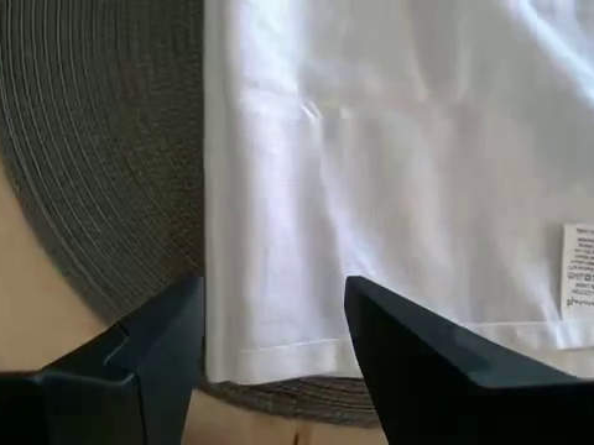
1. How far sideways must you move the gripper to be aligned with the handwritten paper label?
For the handwritten paper label: 0.16 meters to the right.
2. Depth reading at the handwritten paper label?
About 0.19 meters.
